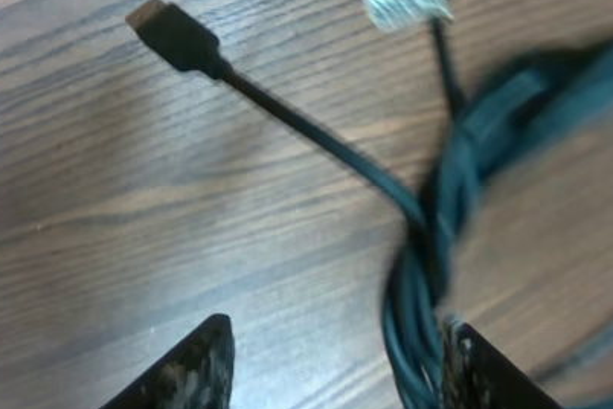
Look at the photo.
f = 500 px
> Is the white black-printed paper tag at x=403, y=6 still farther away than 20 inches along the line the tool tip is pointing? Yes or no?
no
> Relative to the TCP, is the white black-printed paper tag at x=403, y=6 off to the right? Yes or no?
yes
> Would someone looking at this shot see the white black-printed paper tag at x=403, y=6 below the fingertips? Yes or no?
No.
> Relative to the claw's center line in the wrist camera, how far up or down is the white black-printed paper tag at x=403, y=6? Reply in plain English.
Nudge it 0.9 inches up.
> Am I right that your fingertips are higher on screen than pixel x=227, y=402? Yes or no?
Yes.
